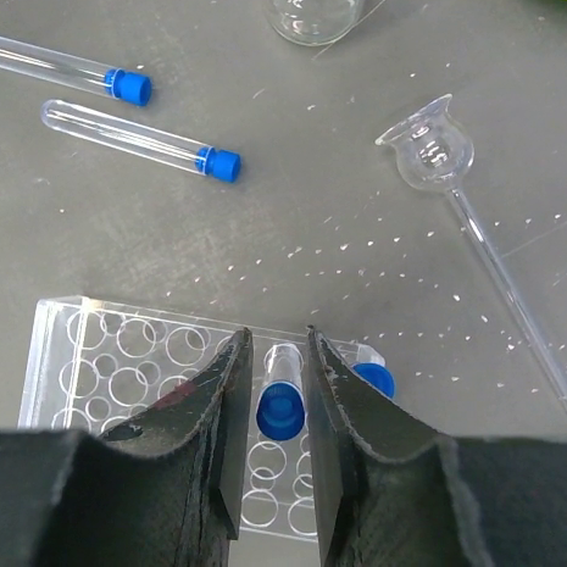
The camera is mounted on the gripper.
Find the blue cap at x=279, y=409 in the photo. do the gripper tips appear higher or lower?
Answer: higher
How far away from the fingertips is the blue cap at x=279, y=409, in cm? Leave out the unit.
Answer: 2.8
